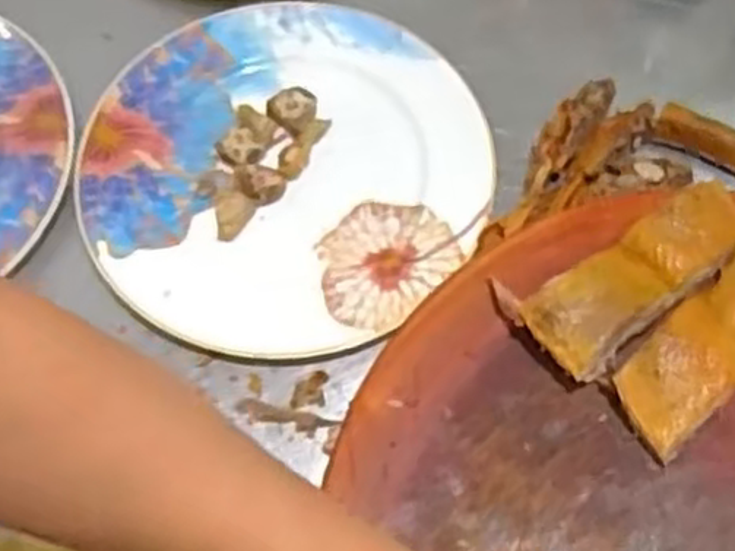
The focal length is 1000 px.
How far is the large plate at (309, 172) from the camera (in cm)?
64.1
